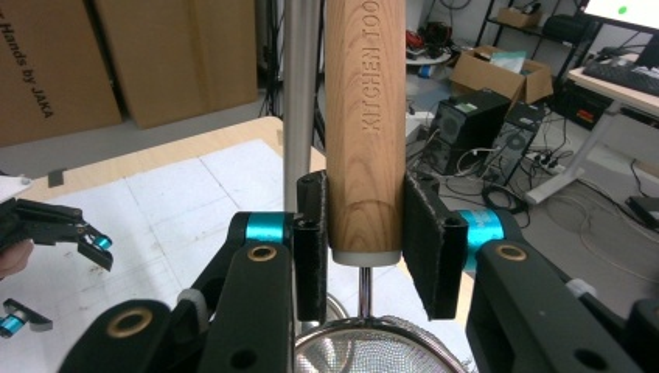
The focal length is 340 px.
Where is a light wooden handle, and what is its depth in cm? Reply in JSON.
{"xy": [364, 34], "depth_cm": 9.3}
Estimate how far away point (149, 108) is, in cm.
178.7
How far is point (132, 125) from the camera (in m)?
1.873
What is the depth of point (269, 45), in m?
2.229
